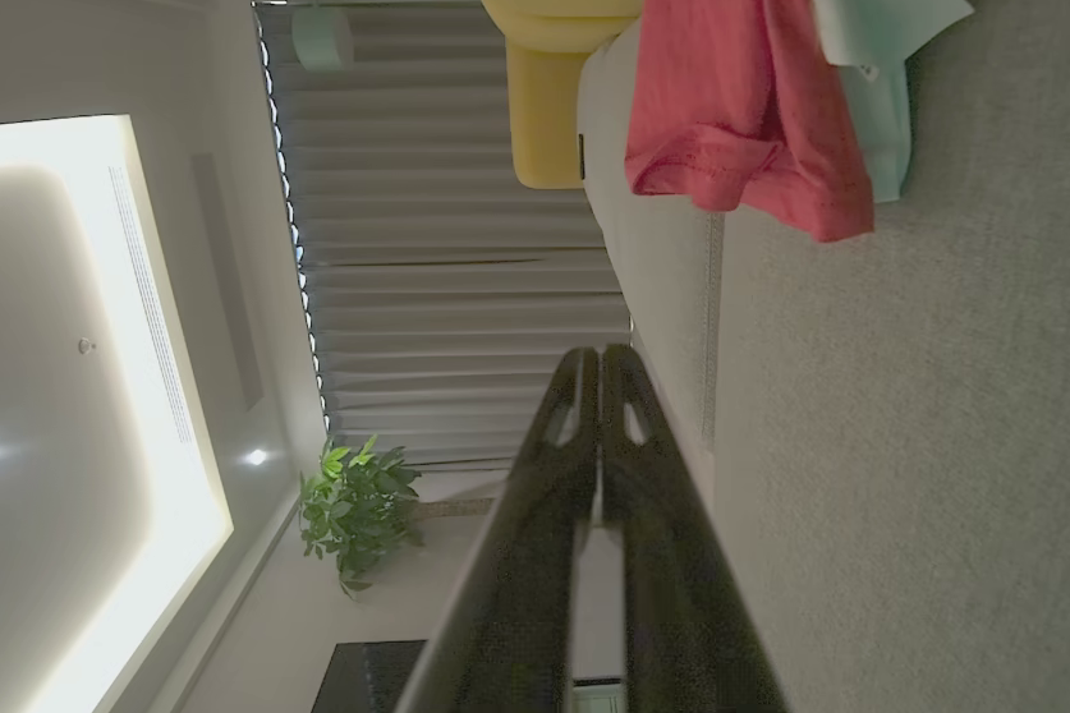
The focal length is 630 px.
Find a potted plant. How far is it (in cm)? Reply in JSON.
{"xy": [357, 506], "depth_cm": 350.2}
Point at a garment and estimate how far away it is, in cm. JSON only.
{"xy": [747, 60], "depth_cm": 18.9}
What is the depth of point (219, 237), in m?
3.56
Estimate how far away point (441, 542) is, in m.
3.77
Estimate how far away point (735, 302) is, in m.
0.38
